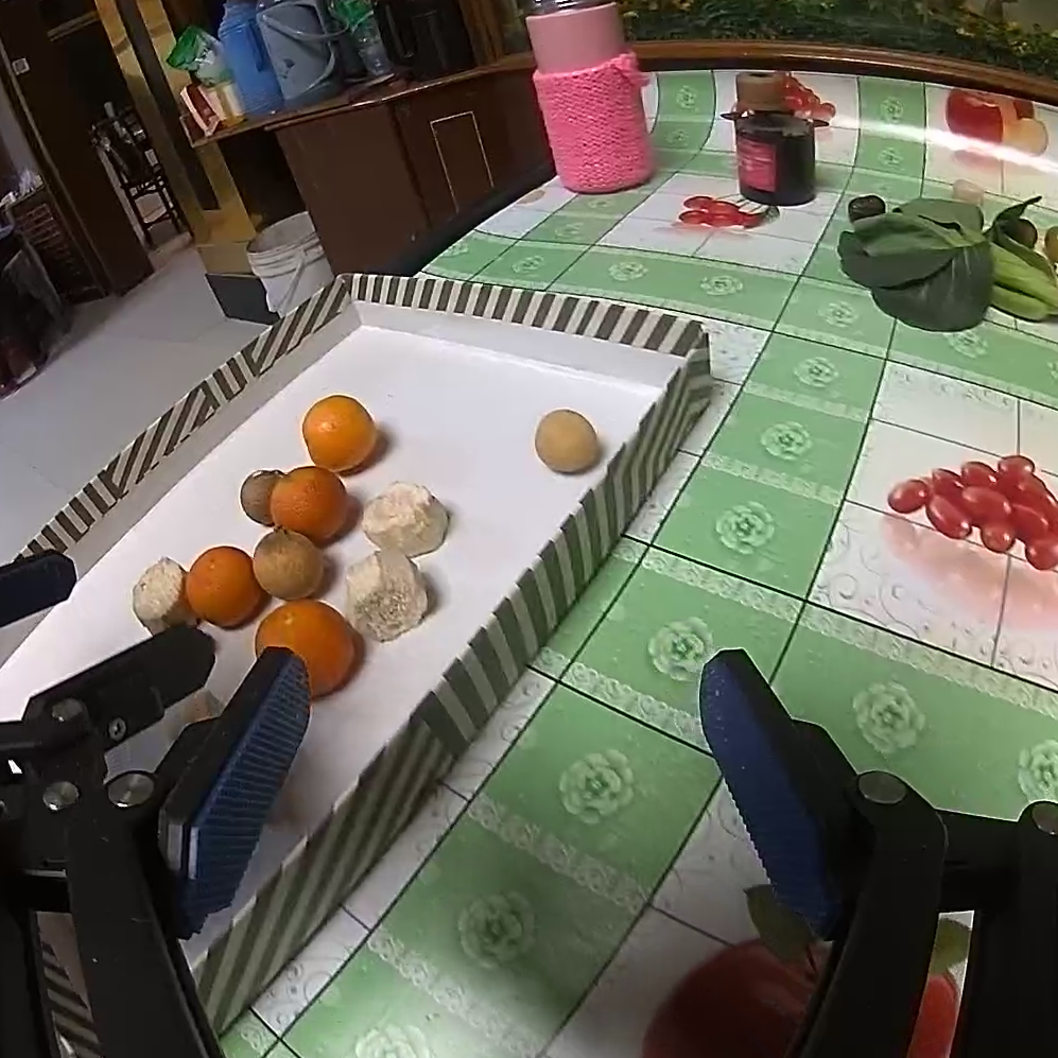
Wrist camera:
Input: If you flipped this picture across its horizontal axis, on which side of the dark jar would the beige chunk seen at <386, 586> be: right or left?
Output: Left.
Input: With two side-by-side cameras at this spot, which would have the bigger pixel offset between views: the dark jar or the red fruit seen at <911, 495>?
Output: The red fruit.
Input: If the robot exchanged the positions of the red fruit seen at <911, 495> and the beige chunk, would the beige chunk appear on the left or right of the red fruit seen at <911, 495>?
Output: Right.
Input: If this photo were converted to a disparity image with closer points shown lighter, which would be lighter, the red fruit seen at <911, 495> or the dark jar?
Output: The red fruit.
